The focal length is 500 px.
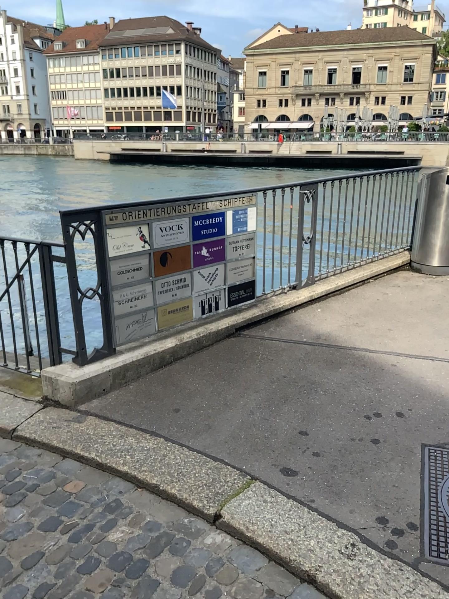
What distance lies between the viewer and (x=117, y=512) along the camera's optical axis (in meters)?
2.27

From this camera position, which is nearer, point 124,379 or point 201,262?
point 124,379

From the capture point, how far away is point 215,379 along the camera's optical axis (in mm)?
3328

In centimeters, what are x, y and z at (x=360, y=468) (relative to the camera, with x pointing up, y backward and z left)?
(-86, -245, -67)

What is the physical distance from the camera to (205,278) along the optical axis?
3.83m

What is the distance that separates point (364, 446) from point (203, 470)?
2.78ft

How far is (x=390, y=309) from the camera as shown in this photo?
4.45 m

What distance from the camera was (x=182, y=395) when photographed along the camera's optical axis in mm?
3152

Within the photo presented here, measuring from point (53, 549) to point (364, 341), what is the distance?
259 centimetres

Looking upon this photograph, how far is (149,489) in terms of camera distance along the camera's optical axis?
7.94 ft

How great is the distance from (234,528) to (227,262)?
87.0 inches

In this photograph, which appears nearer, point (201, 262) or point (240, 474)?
point (240, 474)

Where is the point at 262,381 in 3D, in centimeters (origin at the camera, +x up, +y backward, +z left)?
(-58, -329, -25)

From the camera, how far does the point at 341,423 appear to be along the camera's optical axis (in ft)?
9.23

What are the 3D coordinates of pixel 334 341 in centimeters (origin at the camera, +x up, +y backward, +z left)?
(-37, -383, -85)

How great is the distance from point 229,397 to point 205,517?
95 cm

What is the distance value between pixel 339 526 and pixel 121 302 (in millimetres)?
1950

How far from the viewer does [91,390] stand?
3.23 metres

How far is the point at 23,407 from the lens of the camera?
314cm

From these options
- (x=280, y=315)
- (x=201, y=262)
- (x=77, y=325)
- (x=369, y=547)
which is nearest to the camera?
(x=369, y=547)

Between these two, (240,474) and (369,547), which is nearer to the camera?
(369,547)

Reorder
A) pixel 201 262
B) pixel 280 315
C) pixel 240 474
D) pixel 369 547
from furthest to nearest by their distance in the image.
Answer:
pixel 280 315 > pixel 201 262 > pixel 240 474 > pixel 369 547

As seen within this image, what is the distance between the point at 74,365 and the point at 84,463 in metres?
0.78
